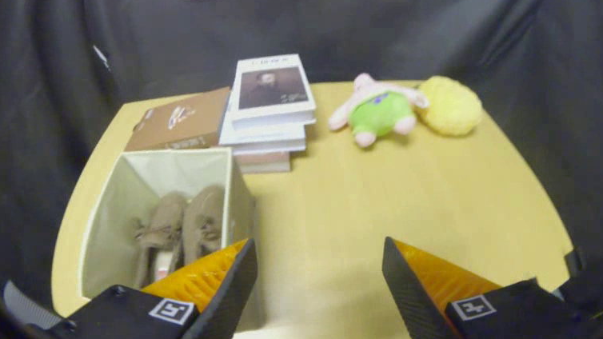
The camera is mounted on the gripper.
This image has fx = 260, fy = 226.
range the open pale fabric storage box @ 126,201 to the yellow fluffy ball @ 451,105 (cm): 69.2
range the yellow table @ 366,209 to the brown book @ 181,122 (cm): 45.7
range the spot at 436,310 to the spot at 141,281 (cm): 41.0
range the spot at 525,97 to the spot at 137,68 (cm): 156.3
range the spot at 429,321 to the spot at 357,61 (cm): 90.7
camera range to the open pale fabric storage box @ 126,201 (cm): 36.2
